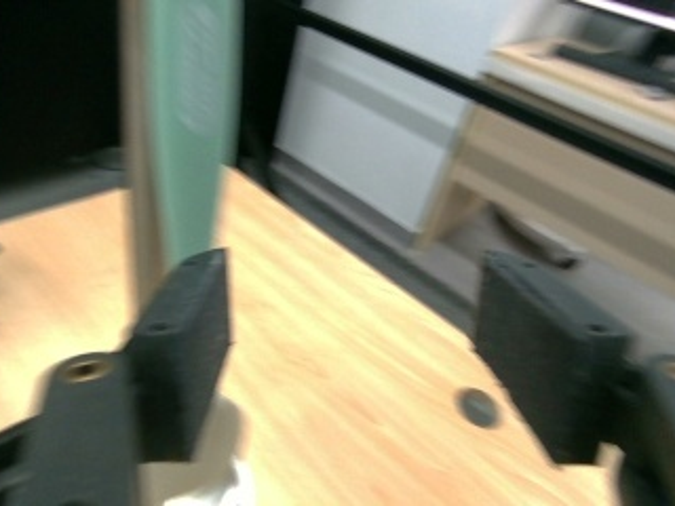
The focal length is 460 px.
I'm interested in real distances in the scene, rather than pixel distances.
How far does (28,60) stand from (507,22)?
142.9 cm

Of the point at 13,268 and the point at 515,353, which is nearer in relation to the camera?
the point at 515,353

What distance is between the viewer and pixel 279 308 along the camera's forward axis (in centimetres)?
54.0

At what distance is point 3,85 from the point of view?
1.34 metres

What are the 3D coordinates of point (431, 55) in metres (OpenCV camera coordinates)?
(0.282, -0.597, 1.399)

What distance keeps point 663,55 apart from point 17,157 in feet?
6.77

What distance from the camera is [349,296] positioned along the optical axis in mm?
583

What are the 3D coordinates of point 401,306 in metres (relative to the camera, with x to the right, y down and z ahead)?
(0.082, 0.069, 0.593)

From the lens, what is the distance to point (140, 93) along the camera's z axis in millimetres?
151

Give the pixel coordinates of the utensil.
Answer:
(186, 127)

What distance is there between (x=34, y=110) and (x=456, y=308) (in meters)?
1.55

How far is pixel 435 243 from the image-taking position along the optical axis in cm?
181.1

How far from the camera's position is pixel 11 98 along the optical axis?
1.38 meters

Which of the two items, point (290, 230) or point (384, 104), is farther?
point (384, 104)

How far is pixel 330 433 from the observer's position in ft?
1.42

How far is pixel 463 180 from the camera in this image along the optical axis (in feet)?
5.05

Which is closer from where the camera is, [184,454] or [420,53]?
[184,454]
